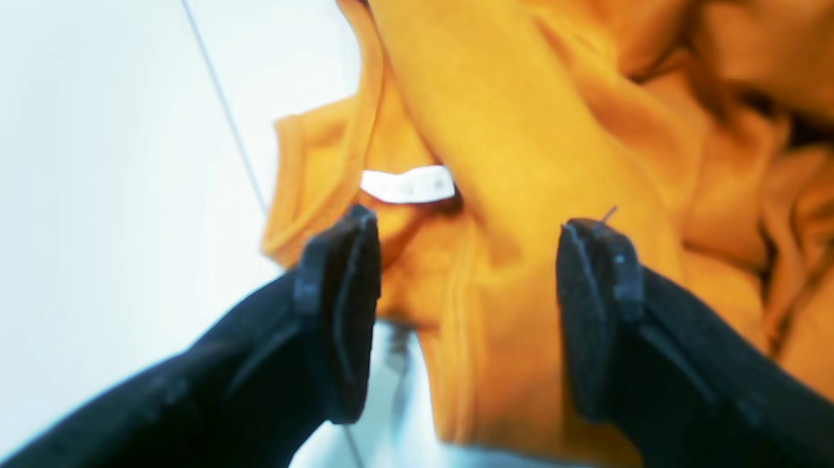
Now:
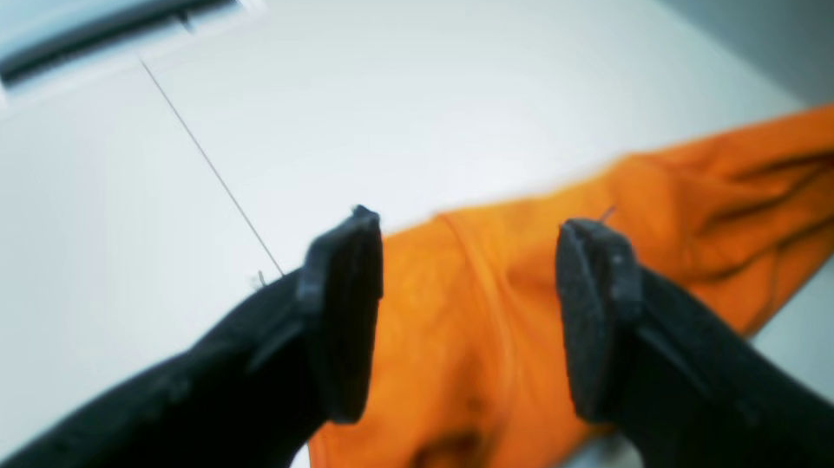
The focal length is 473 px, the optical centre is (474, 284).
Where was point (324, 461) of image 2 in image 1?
hidden
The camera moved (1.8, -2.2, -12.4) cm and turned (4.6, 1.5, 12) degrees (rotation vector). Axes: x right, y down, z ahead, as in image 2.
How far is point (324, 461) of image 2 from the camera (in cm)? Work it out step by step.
In image 1: hidden, so can't triangulate
Estimated depth ≈ 24.7 cm
